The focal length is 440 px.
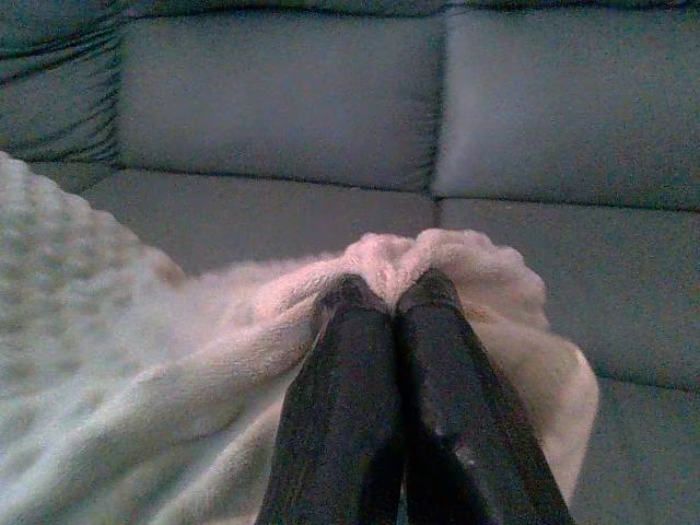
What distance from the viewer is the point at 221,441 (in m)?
0.097

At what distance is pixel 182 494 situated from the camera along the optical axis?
0.090m

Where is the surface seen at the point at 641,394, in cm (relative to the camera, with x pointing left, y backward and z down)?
(-25.5, -38.7, 12.1)

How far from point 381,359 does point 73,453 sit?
6.7 centimetres

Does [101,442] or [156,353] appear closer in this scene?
[101,442]

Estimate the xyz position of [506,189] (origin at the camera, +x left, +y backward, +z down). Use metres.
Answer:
(-0.235, -0.667, -0.101)

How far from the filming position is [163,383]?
0.093 meters

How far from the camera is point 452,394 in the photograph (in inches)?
2.43

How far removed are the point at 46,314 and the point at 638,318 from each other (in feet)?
1.669

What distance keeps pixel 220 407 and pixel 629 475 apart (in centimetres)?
35.2

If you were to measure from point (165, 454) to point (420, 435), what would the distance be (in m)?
0.063

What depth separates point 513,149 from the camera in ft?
2.129

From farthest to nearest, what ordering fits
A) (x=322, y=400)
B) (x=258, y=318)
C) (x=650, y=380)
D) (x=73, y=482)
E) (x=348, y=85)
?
(x=348, y=85)
(x=650, y=380)
(x=258, y=318)
(x=73, y=482)
(x=322, y=400)

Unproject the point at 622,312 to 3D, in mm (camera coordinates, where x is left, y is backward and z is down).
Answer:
(-285, -463, 58)

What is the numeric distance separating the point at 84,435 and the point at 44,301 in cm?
6.3

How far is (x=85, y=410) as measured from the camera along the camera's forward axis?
4.08 inches

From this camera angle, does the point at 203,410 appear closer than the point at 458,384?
No

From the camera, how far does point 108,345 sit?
0.401 ft

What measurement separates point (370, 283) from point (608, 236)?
586mm

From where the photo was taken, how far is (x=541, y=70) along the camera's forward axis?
2.064 ft

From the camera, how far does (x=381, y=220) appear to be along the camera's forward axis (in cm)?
62.0

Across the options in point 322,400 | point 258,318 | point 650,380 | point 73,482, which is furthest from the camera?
point 650,380

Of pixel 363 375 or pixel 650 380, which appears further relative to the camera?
pixel 650 380
